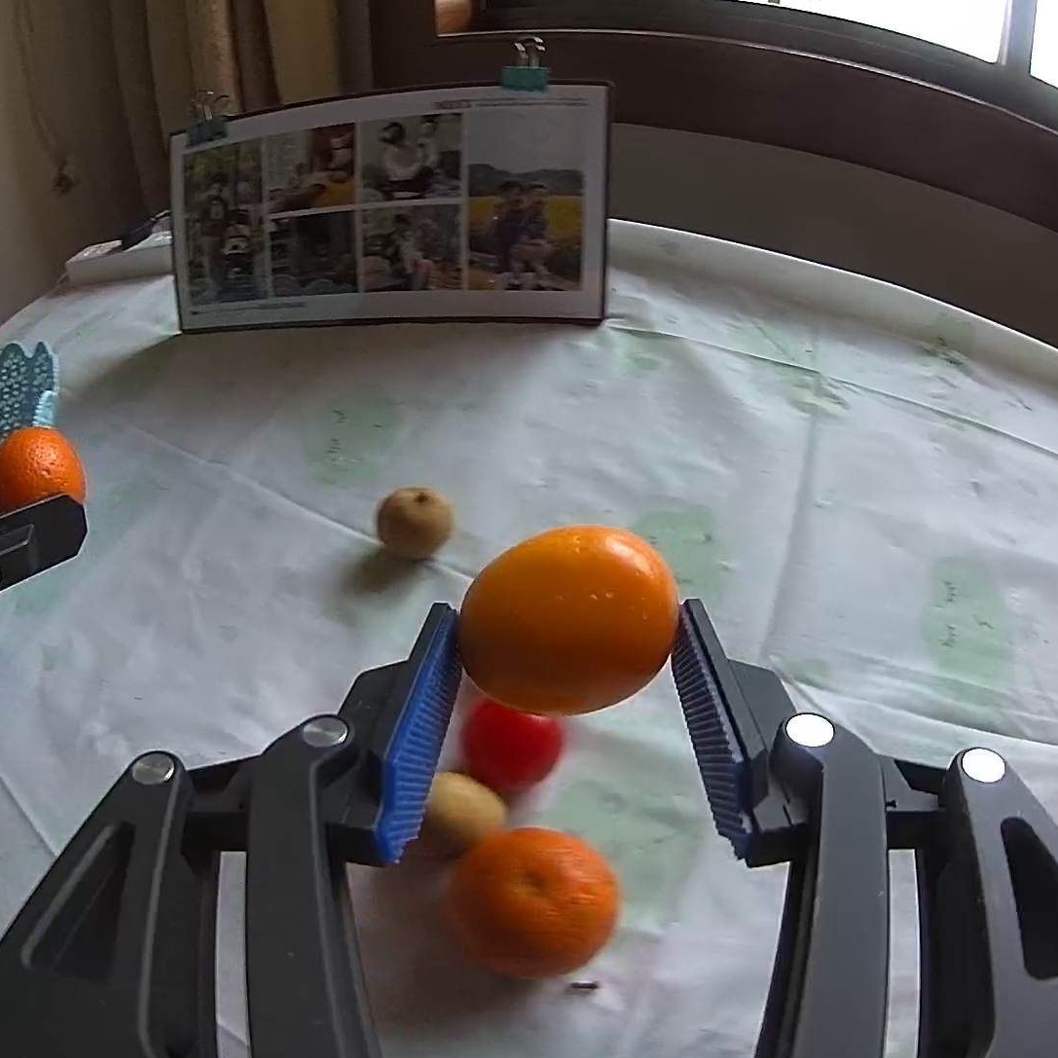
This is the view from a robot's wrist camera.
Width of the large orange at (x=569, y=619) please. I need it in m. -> 0.041 metres
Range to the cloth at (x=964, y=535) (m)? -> 0.218 metres
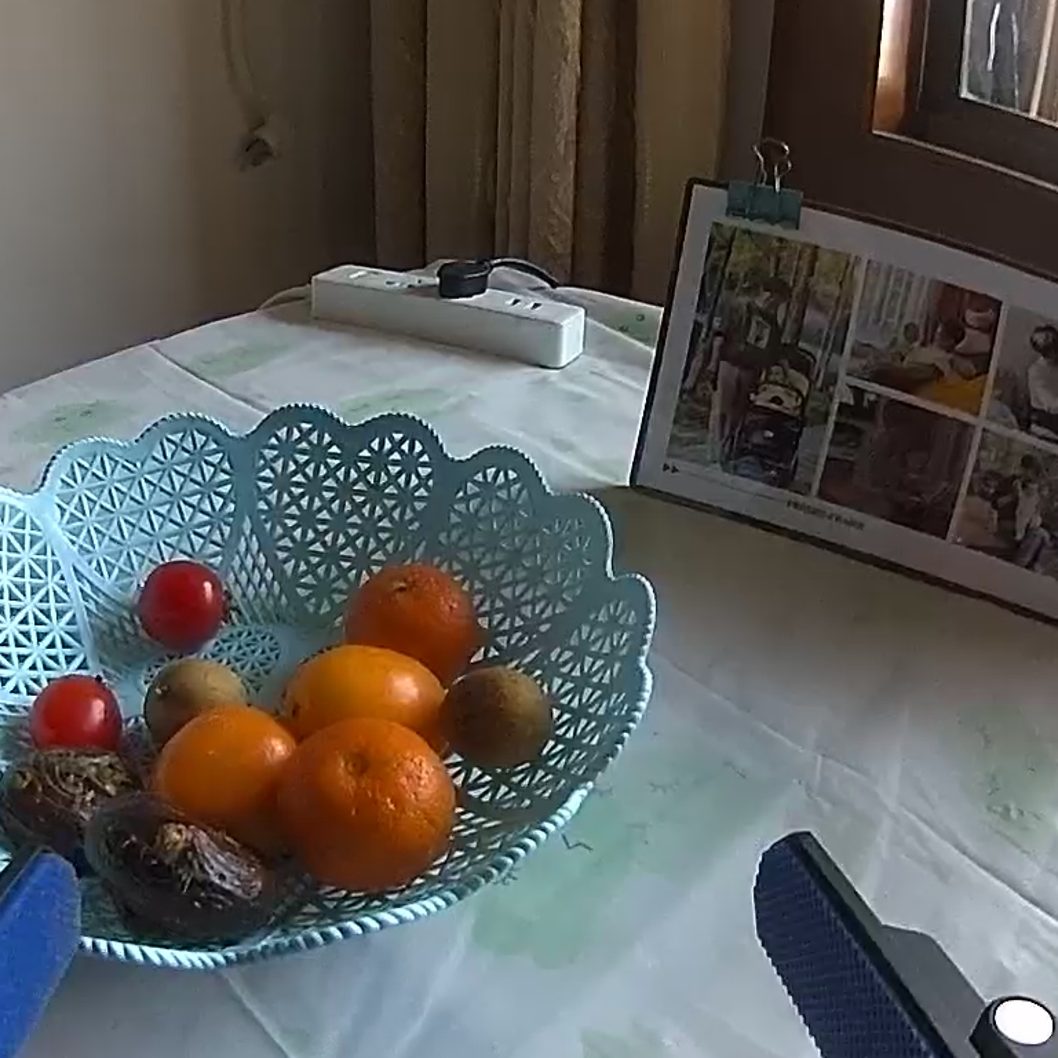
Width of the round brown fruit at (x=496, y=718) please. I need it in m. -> 0.027 metres
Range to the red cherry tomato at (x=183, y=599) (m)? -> 0.262 metres
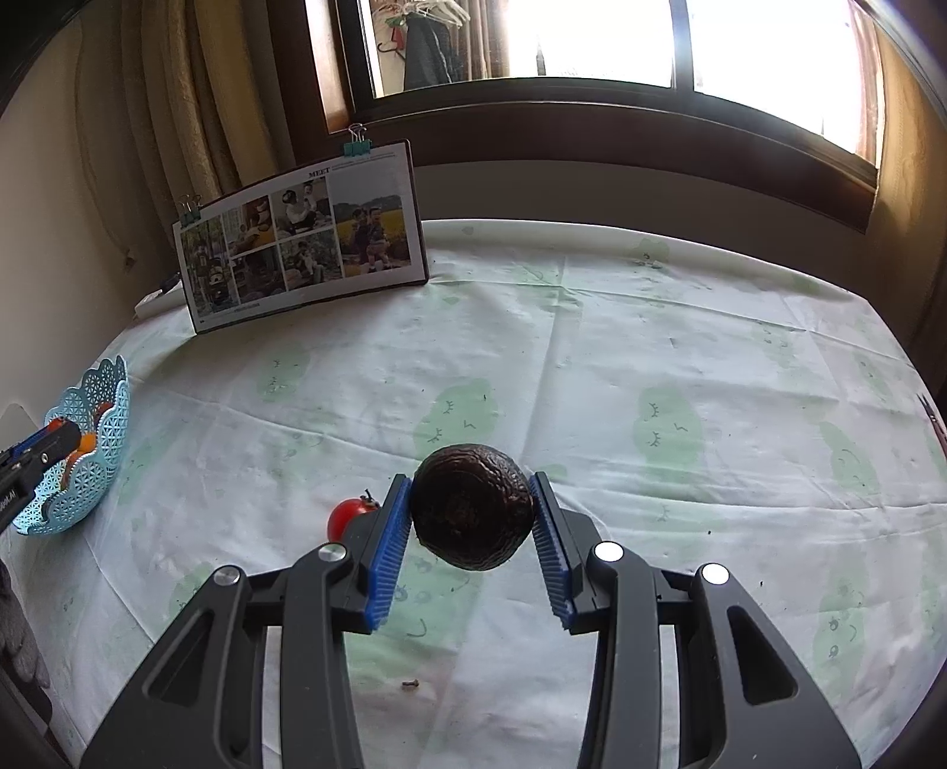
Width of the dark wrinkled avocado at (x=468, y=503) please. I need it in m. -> 0.039 metres
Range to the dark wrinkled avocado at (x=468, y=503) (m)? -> 0.102 metres
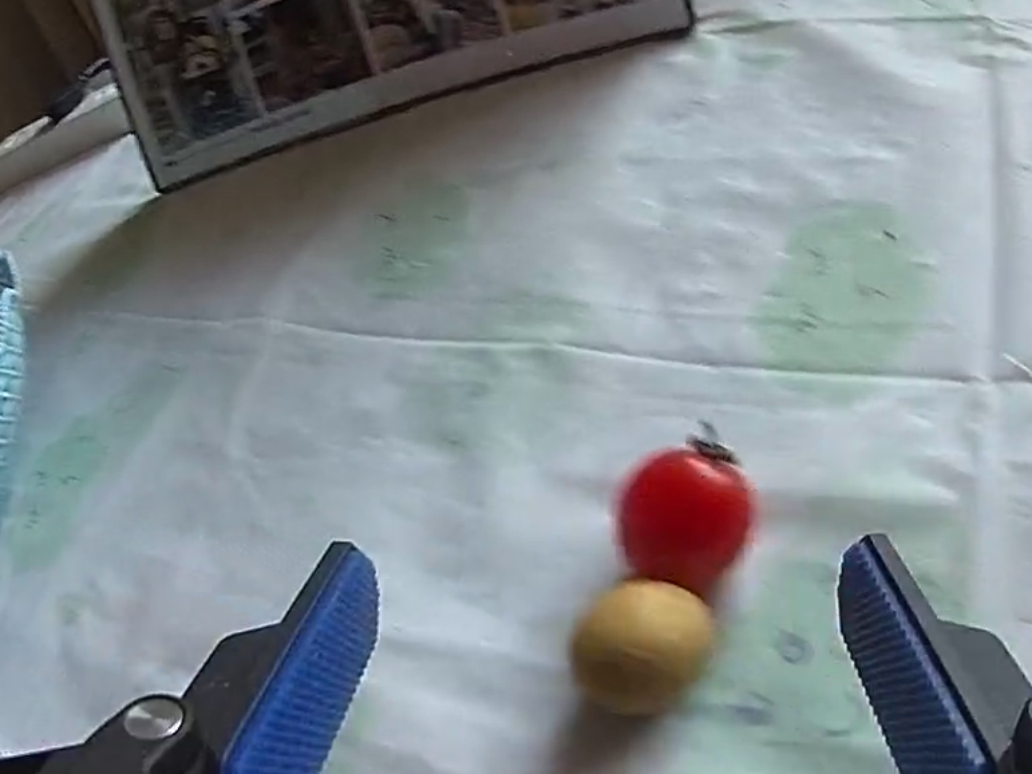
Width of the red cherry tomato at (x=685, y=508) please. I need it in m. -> 0.028 metres
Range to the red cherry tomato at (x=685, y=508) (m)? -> 0.156 metres
